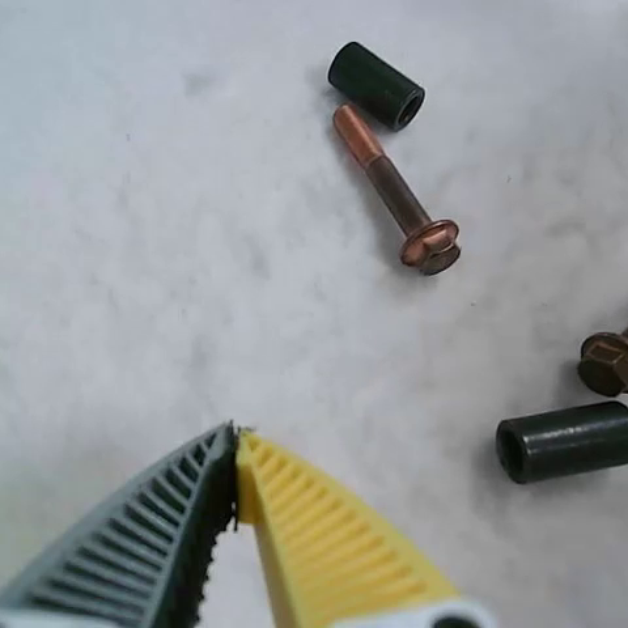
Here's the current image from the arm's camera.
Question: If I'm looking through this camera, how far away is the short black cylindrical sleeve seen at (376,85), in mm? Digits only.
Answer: 236

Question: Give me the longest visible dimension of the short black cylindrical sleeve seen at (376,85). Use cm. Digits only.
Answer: 4.1

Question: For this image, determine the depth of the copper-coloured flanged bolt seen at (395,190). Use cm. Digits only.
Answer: 21.6

